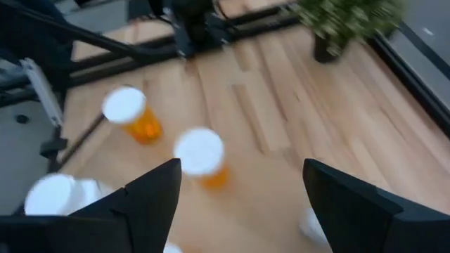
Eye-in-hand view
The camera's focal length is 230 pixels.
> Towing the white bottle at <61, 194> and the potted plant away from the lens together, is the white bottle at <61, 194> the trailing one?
Yes.
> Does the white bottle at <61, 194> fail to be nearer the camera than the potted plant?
No.
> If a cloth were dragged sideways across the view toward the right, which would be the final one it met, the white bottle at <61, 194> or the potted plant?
The potted plant.
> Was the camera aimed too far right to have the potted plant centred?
No.
